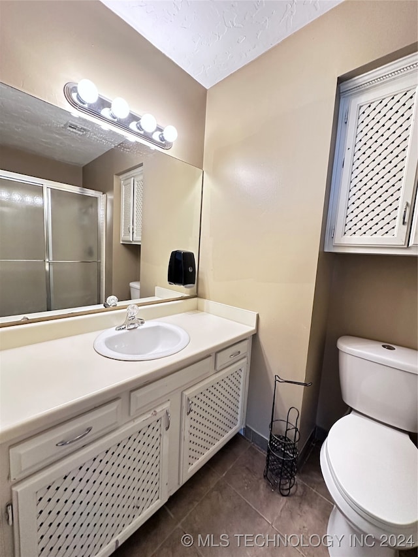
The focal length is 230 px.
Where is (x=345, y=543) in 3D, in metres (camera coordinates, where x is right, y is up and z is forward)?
(0.57, -1.11, 0.94)

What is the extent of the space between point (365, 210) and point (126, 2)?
153 centimetres

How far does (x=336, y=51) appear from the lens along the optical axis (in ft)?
3.51

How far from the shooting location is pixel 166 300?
62.8 inches

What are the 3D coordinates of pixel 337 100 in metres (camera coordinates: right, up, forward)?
(0.63, 0.88, 1.11)

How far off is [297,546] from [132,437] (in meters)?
0.90

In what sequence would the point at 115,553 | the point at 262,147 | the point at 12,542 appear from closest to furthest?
the point at 12,542
the point at 115,553
the point at 262,147

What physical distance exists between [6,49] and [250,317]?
1.66m

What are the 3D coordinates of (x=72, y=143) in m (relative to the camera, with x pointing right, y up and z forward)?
(-0.67, 0.67, 1.12)

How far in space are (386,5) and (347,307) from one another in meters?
1.40

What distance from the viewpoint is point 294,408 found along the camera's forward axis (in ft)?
4.30

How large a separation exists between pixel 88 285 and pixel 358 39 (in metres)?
1.76

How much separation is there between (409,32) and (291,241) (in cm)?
92

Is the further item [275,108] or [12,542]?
[275,108]

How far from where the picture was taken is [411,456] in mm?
935

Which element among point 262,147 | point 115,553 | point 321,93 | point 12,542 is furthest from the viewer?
point 262,147

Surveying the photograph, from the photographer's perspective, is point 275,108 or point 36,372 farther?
point 275,108

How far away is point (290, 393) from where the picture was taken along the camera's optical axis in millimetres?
1319

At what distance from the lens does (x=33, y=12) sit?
0.92 metres

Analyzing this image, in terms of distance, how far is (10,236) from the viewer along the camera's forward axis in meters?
1.01

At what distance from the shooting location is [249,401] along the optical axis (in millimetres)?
1522

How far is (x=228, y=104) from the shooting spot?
151 cm
